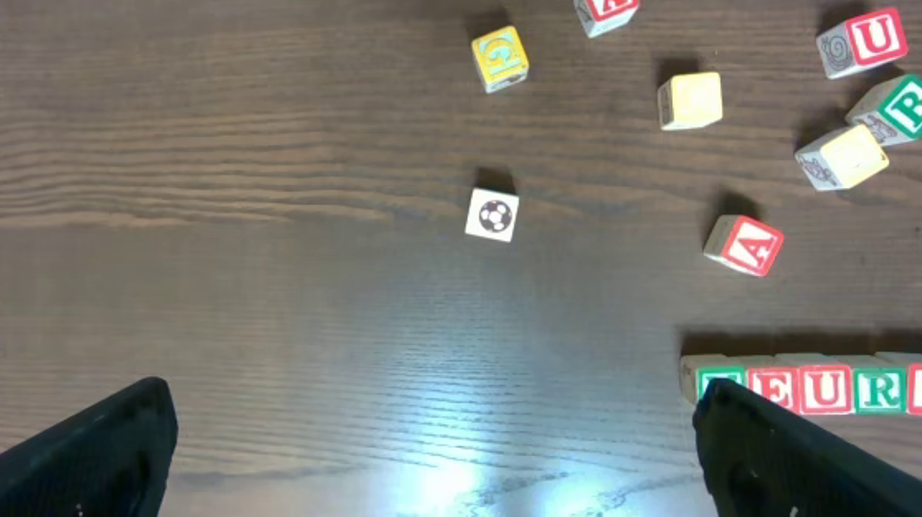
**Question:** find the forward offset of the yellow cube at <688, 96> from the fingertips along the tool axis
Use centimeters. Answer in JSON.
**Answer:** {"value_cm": 26.7}

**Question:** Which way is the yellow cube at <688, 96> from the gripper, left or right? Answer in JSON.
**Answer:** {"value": "right"}

